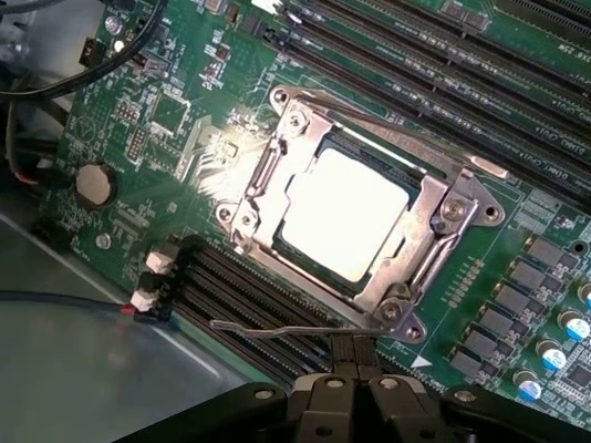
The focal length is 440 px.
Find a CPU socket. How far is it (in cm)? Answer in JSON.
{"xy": [360, 226], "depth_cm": 16.7}
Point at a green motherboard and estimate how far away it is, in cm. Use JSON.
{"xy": [176, 123], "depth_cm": 19.3}
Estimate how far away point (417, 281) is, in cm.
16.5
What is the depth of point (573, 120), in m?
0.144
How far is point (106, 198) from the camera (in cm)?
20.4
